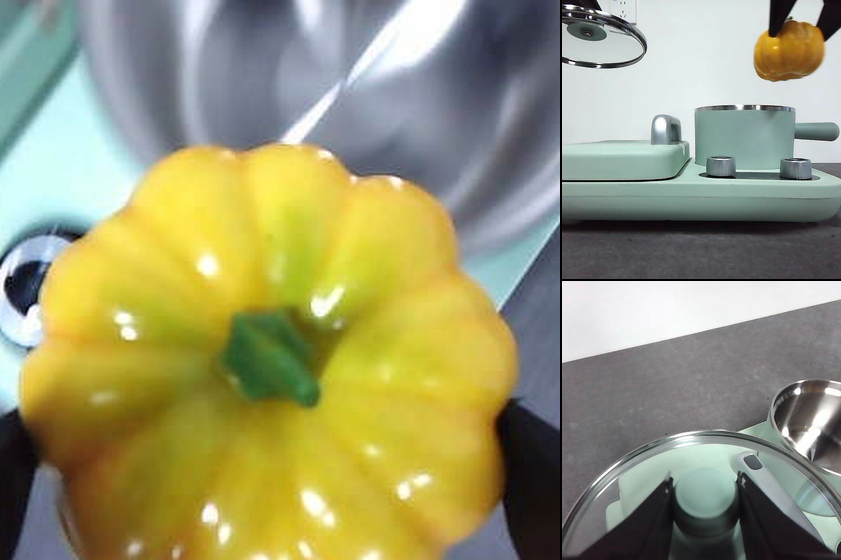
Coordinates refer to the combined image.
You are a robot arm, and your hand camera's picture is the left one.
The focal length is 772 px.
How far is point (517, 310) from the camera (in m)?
0.34
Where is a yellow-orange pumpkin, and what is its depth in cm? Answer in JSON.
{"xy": [266, 385], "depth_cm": 10.2}
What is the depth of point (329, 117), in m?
0.28
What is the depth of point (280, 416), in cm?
10.3
